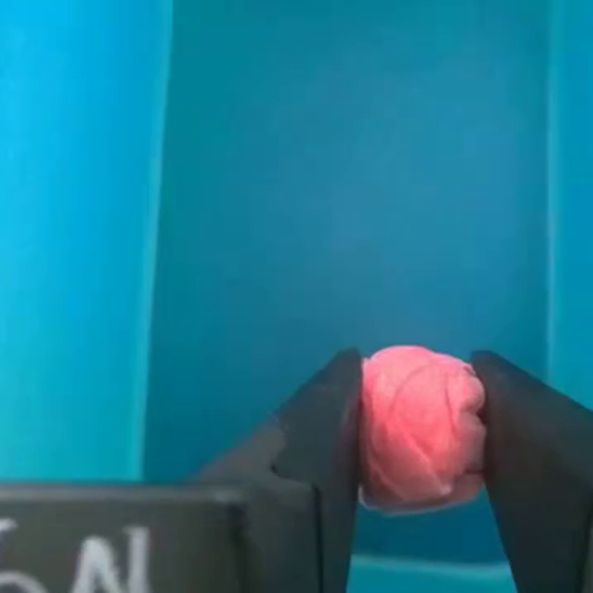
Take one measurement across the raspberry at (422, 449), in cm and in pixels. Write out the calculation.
Actual span ≈ 2.8 cm
Endpoints: (422, 346), (422, 509)
Span in pixels = 509 − 346 = 163 px
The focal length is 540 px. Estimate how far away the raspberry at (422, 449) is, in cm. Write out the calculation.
Distance = focal length × actual span ÷ span in pixels = 540 × 2.8 ÷ 163 = 9.3 cm
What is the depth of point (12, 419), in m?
0.108
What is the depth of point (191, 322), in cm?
14.5
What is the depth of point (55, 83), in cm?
11.9
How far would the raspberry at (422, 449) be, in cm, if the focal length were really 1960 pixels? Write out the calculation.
Distance = focal length × actual span ÷ span in pixels = 1960 × 2.8 ÷ 163 = 33.7 cm
